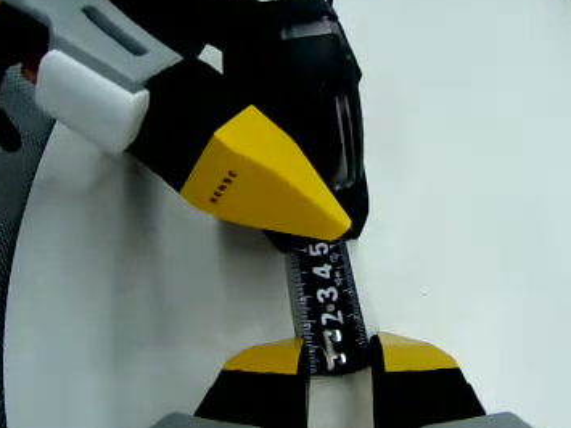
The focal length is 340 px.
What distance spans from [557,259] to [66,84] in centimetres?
19.9

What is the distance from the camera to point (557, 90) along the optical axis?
0.564 ft

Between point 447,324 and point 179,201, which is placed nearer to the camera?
point 447,324

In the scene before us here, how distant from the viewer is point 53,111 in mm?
71

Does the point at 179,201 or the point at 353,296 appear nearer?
the point at 353,296

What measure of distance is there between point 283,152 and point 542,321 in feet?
0.43

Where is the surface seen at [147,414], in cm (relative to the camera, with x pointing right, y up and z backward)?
(-6.4, -9.0, -12.5)

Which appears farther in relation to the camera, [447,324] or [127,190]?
[127,190]

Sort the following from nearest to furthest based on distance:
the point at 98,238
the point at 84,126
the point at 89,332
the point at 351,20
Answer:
the point at 84,126
the point at 89,332
the point at 98,238
the point at 351,20

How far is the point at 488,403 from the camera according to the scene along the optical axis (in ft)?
0.34

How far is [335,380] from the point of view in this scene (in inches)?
4.84

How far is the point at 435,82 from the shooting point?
189mm

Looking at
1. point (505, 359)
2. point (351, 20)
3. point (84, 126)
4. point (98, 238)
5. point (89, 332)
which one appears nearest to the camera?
point (84, 126)

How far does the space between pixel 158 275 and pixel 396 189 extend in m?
0.12

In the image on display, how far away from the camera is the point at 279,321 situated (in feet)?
0.45

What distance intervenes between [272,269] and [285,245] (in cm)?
1.5

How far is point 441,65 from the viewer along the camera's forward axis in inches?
7.74

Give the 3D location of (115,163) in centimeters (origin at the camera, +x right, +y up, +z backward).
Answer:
(-11.0, 2.9, -19.8)

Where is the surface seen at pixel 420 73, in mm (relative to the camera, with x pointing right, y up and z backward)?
(86, 90, -195)

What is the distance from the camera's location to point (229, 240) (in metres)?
0.16

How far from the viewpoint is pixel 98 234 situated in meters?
0.17

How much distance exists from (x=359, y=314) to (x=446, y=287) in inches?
1.72
